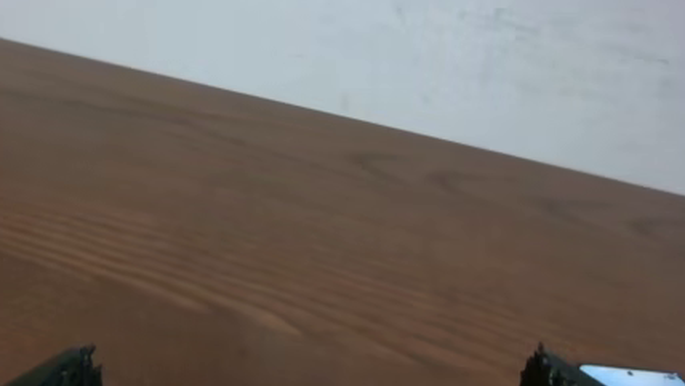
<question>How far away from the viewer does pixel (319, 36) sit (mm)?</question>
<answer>About 597 millimeters</answer>
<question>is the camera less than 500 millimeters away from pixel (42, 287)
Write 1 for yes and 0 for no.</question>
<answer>1</answer>
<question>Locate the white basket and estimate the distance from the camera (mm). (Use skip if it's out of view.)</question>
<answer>skip</answer>
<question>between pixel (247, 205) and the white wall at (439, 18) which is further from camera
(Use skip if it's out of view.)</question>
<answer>The white wall at (439, 18)</answer>
